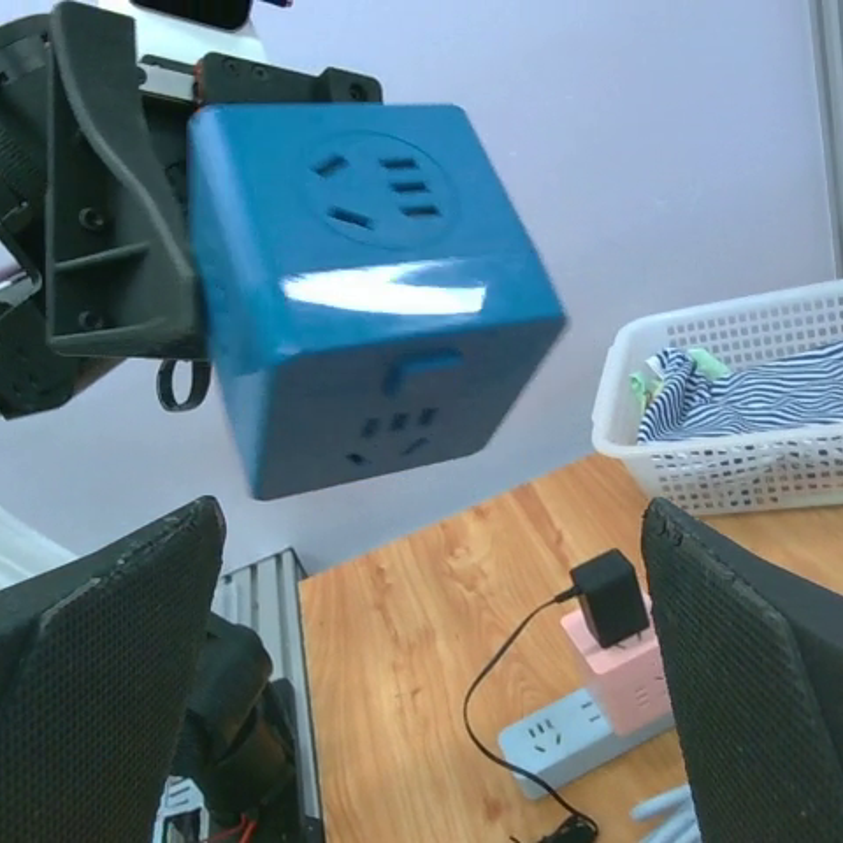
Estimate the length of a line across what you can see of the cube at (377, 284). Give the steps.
Actual span ~ 7.7 cm
Opposite edges: (337, 103), (417, 465)
Span in pixels = sqrt((417 - 337)**2 + (465 - 103)**2) = 371 px
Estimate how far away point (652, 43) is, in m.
0.735
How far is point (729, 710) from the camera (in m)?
0.101
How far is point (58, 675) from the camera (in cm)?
8.9
